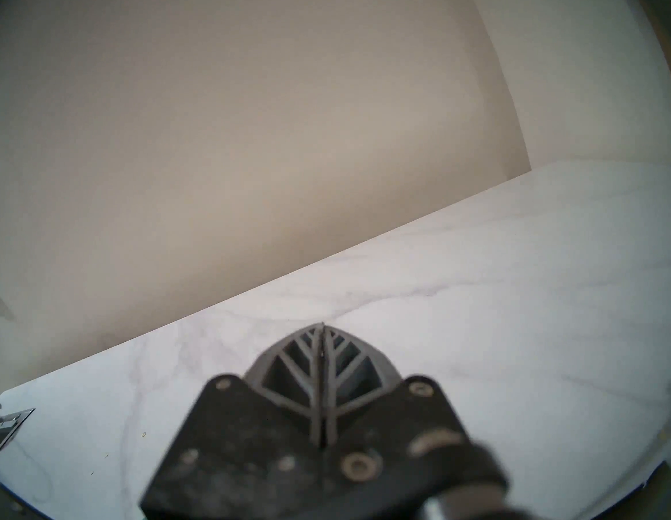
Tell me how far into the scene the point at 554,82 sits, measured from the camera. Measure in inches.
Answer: 25.3 inches
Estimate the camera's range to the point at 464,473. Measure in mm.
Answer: 44 millimetres
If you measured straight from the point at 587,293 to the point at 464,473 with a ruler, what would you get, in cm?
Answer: 33.4 centimetres
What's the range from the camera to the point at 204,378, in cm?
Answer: 42.4 centimetres
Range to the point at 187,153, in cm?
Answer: 77.5 centimetres
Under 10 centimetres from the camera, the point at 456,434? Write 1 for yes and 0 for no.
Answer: 1
